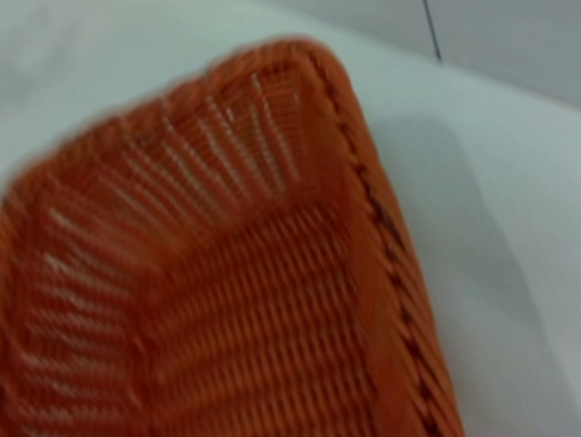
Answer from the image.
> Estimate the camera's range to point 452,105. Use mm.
347mm
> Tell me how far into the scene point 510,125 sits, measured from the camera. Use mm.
327mm
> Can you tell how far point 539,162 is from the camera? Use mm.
311mm
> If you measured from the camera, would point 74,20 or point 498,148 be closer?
point 498,148
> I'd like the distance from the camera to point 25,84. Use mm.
516mm
